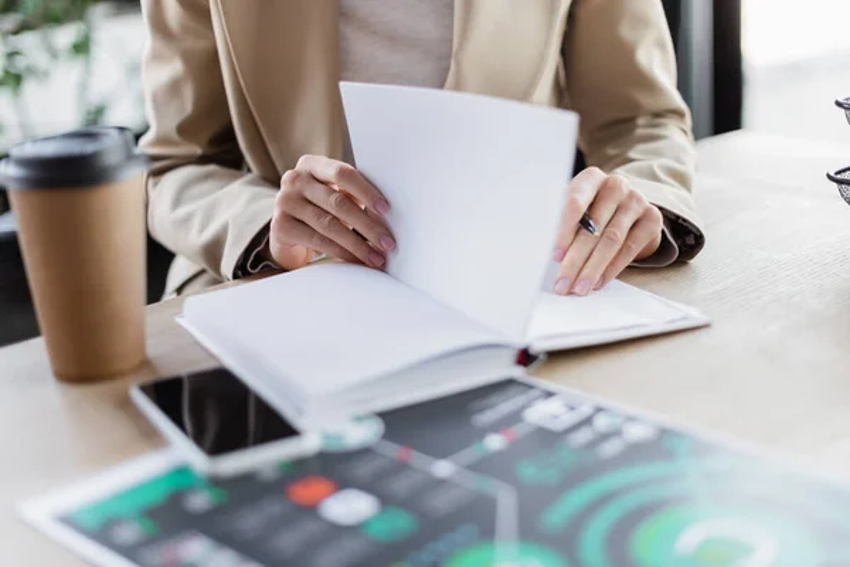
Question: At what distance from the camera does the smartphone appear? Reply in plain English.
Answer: Somewhere near 83.7 centimetres.

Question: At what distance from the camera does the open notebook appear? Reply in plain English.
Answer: Somewhere near 97.5 centimetres.

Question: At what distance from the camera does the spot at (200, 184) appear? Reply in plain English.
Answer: Somewhere near 122.8 centimetres.

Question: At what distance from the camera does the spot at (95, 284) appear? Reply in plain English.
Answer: Somewhere near 88.9 centimetres.

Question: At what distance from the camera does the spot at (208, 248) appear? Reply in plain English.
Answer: Somewhere near 115.9 centimetres.

